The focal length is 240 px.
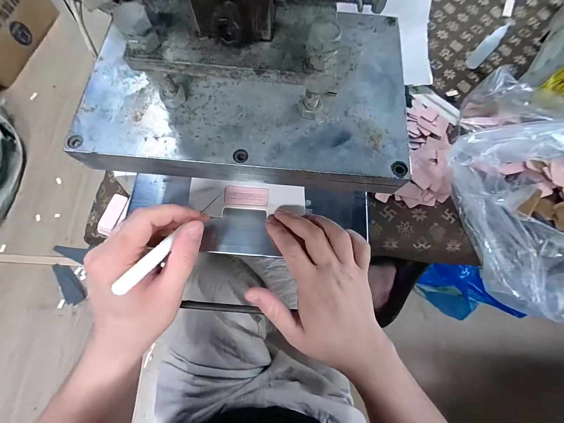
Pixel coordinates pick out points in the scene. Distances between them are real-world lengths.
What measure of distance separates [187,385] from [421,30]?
710mm

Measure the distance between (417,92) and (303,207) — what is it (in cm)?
32.9

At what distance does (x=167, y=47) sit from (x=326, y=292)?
23.2 centimetres

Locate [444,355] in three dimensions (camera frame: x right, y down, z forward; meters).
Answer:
(0.714, 0.634, 1.051)

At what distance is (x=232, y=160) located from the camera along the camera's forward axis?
0.634 feet

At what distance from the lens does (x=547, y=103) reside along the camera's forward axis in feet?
1.064

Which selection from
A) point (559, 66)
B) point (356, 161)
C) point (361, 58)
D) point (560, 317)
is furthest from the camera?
point (560, 317)

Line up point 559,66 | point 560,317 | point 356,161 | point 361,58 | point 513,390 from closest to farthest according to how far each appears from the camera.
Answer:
point 356,161
point 361,58
point 559,66
point 560,317
point 513,390

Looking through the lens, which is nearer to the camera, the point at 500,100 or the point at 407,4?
the point at 500,100

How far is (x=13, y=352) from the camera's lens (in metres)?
1.006

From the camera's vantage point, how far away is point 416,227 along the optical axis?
353mm

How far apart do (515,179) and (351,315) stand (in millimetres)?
346

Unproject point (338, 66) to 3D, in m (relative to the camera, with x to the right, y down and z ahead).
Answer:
(0.052, -0.134, 0.221)

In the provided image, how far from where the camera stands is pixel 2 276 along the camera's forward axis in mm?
1054

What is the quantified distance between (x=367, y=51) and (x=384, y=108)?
0.206ft

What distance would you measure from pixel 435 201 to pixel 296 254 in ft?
0.857

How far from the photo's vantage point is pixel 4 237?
107.1cm

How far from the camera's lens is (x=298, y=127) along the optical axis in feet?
0.661

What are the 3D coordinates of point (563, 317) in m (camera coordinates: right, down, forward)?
(0.448, 0.169, 0.381)

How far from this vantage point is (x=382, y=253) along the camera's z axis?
346 millimetres

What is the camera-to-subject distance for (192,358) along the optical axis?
15.08 inches

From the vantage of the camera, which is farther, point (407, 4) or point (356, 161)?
point (407, 4)

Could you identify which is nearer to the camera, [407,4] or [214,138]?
[214,138]
